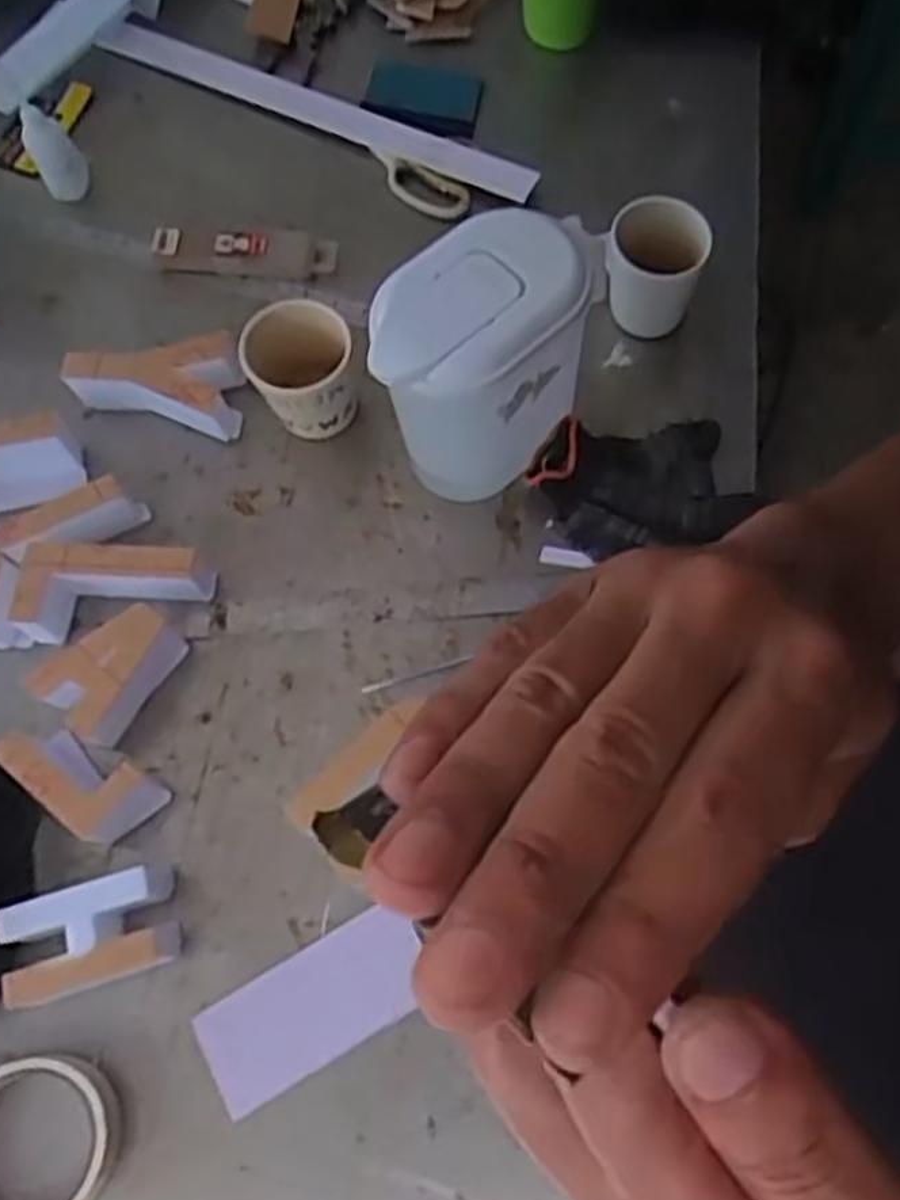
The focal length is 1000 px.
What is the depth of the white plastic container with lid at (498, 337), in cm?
67.1
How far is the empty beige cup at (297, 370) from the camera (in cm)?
71.7
